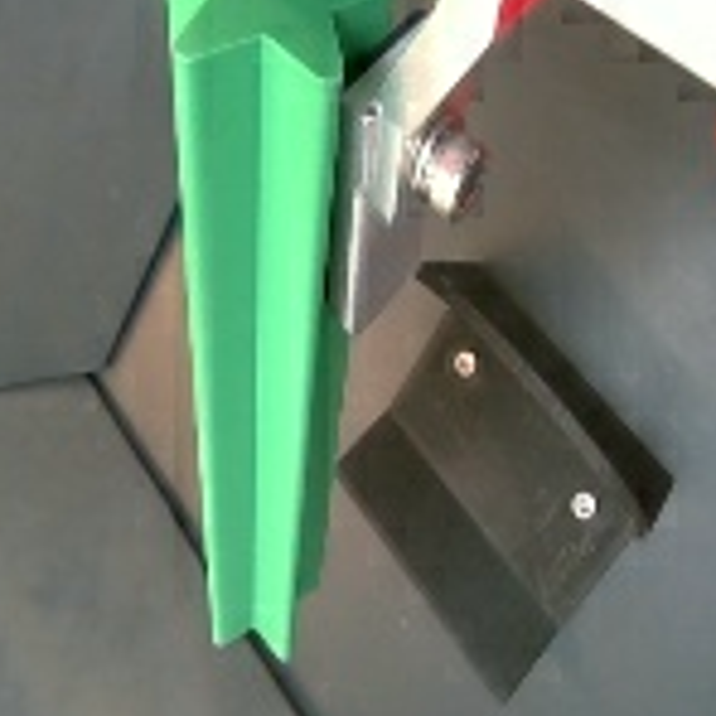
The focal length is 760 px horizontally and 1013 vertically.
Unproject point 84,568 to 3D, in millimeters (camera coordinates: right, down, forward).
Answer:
(-178, 103, 474)

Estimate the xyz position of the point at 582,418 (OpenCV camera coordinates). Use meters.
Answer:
(0.094, 0.019, 0.329)

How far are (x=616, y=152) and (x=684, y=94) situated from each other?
32 mm

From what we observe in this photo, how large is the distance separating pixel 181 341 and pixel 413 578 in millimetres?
201

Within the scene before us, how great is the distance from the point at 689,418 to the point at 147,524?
323 mm

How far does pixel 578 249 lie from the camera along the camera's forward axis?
1.220 ft

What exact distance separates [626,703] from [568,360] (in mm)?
127

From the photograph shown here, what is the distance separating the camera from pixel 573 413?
0.325m

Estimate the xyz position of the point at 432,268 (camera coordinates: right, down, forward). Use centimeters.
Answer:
(3.1, -2.9, 33.2)

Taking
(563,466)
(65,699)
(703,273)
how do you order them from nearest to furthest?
(703,273), (563,466), (65,699)

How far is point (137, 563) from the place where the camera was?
0.478 m

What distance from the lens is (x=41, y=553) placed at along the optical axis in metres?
0.475

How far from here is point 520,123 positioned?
1.248 feet

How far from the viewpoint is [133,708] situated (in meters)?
0.445

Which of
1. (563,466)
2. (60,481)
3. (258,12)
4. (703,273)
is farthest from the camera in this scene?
(60,481)

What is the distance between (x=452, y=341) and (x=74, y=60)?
0.250m

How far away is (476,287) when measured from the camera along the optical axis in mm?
355

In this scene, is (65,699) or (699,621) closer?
(699,621)

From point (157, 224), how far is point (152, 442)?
11.2 centimetres

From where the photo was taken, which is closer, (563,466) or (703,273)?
(703,273)

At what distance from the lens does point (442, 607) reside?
375mm

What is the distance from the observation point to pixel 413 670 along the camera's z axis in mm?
425

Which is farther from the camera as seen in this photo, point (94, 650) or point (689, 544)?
point (94, 650)
